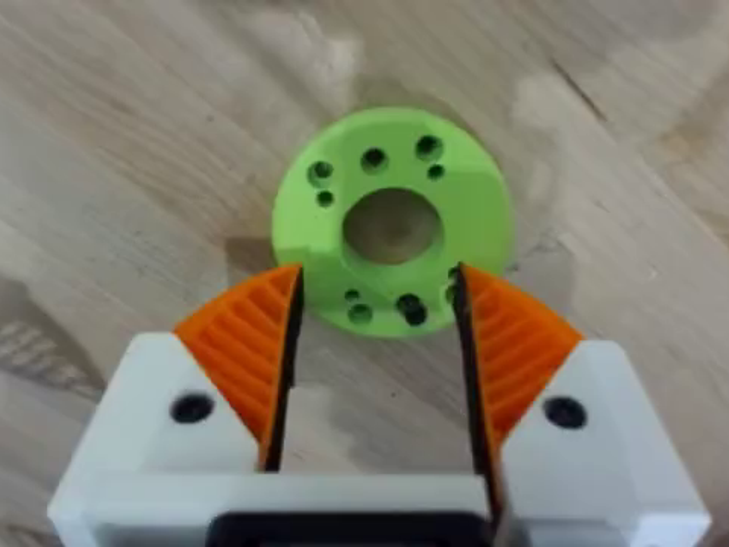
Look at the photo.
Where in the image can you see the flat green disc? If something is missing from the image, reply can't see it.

x=391, y=236

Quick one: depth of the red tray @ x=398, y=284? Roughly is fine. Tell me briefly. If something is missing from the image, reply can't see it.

can't see it

